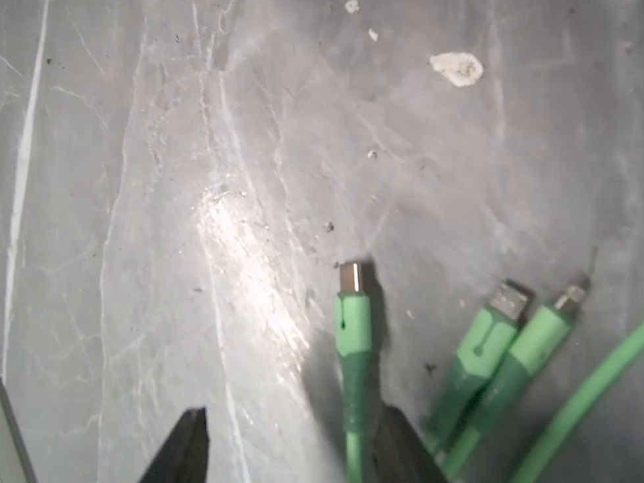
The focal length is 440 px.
For this frame, decide whether the end effector is aligned with the green charging plug near x=491, y=333 to within 3 cm.
no
how far is the green charging plug near x=491, y=333 in front of gripper along the direction its pointing
[centimetres]
~1.7 cm
